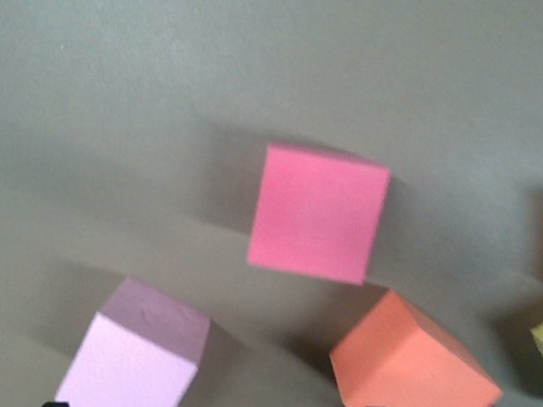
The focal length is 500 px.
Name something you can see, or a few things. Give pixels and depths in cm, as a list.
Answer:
- pink block [132,361]: 25.5 cm

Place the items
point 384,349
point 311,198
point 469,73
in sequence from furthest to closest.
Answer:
point 469,73 > point 384,349 > point 311,198

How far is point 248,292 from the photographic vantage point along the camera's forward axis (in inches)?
12.37

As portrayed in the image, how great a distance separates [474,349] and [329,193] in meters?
0.17

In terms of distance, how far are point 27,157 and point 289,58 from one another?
168mm

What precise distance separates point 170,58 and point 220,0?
42 millimetres

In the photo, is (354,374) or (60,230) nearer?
(354,374)

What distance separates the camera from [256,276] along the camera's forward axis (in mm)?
313

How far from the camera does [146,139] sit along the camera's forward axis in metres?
0.30

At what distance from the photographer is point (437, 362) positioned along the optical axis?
260 millimetres

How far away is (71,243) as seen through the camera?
0.31 m

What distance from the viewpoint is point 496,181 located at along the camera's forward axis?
30.4 centimetres

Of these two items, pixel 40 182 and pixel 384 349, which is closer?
pixel 384 349

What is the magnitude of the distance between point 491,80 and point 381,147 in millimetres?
71

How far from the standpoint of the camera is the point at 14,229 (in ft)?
1.00

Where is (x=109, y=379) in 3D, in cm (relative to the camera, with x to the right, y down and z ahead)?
(-8.7, 9.4, 25.6)

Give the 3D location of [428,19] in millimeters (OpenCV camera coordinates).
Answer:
(87, -102, 289)

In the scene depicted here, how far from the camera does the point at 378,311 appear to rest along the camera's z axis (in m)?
0.31
